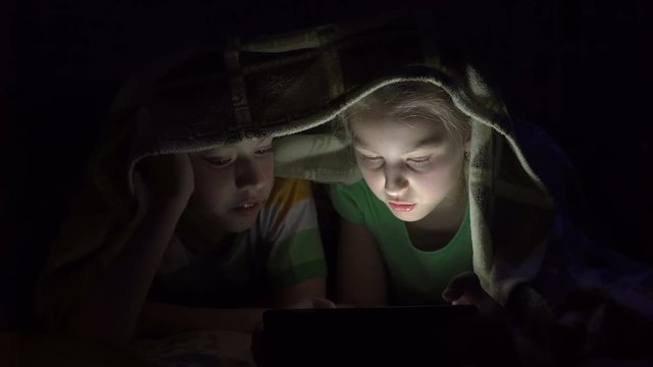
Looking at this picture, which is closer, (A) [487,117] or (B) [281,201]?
(A) [487,117]

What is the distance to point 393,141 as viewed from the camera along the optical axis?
108 centimetres

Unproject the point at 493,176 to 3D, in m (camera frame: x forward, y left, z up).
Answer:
(1.13, -0.23, 0.01)

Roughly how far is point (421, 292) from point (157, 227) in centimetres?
43

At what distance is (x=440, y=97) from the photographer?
3.62ft

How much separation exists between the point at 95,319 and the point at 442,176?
514 mm

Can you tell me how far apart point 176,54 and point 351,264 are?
42 centimetres

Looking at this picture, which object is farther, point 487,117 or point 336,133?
point 336,133

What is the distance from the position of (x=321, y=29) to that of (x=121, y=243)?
41cm

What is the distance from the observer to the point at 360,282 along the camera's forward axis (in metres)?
1.27

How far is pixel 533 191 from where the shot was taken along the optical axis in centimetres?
114

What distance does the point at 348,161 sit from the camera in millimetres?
1274

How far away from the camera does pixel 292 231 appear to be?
125 cm

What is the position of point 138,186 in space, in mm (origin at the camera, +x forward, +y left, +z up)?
(1146, 266, -4)

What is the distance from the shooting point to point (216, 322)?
117 cm

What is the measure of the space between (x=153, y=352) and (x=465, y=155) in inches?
20.5

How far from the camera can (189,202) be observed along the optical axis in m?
1.22

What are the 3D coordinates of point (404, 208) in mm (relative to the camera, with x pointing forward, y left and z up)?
(1136, -109, -35)

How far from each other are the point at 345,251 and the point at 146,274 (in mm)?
327

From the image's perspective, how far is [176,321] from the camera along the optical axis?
3.88 ft
